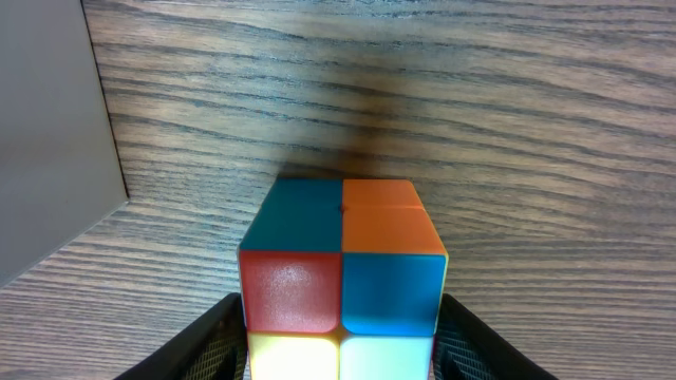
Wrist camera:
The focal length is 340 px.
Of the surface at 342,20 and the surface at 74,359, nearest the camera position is the surface at 342,20.
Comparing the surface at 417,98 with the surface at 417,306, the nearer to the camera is the surface at 417,306.
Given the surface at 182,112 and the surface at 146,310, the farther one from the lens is the surface at 146,310.
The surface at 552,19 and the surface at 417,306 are 97 mm apart.
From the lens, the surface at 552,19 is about 105 mm away.
